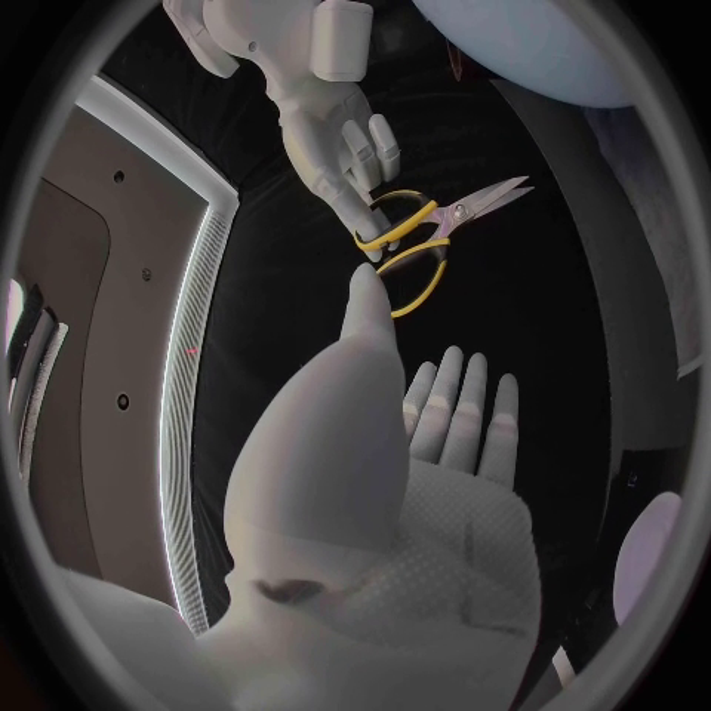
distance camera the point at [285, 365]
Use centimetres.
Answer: Roughly 72.7 centimetres
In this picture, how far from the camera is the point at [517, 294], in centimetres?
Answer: Roughly 42.0 centimetres
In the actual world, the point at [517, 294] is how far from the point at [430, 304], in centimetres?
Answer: Roughly 24.5 centimetres
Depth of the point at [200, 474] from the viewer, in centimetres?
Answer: Roughly 93.5 centimetres
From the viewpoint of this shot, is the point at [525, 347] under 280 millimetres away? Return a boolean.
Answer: False
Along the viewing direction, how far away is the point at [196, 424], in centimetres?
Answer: Roughly 103.1 centimetres
